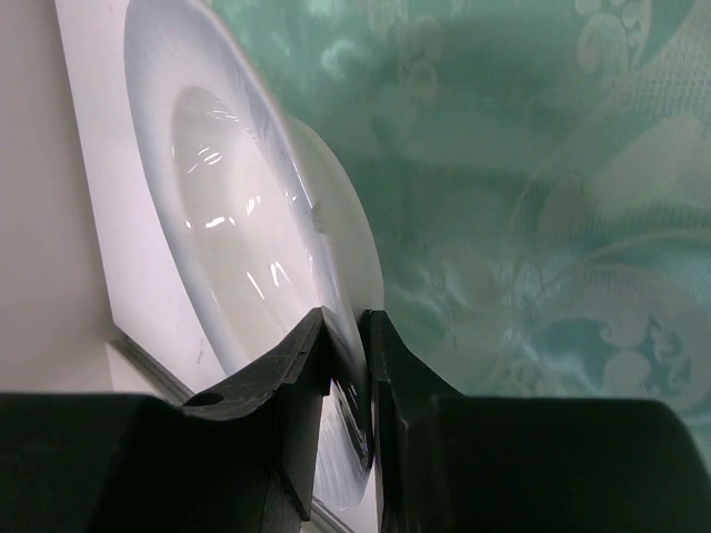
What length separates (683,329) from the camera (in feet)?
0.544

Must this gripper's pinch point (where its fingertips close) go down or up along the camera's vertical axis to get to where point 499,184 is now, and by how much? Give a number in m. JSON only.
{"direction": "up", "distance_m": 0.055}

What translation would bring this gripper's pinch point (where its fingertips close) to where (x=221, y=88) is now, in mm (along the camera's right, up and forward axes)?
(-45, 81, 4)

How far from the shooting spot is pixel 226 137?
196mm

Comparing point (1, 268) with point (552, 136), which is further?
point (1, 268)

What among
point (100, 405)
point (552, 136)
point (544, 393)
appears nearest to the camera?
point (100, 405)

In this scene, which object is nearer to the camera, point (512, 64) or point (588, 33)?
point (588, 33)

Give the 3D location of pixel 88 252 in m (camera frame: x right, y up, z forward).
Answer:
(-0.408, 0.016, 0.636)

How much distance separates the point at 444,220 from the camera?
22.6cm

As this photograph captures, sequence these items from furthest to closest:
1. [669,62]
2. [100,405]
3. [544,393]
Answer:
[544,393]
[669,62]
[100,405]

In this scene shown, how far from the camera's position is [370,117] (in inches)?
9.51

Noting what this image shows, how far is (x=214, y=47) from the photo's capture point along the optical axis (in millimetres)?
130

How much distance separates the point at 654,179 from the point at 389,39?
141 mm

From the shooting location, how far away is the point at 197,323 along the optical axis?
0.468m

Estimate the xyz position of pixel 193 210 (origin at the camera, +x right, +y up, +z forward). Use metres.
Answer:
(-0.093, 0.029, 0.237)

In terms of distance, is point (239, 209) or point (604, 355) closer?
point (604, 355)

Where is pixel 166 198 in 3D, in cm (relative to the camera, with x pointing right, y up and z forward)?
(-11.0, 3.6, 24.0)

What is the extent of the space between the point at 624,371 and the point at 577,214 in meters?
0.071

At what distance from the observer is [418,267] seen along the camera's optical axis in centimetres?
24.6

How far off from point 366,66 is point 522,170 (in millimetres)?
105

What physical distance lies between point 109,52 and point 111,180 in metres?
0.151

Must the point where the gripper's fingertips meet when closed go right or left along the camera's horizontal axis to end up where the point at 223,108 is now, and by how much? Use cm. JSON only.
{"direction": "left", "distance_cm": 5.1}

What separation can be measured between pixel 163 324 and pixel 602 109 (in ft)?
1.706

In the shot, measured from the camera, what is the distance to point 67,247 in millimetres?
614

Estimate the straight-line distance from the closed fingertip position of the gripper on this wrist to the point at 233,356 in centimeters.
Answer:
12.5

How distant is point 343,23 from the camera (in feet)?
0.786

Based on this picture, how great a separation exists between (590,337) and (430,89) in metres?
0.138
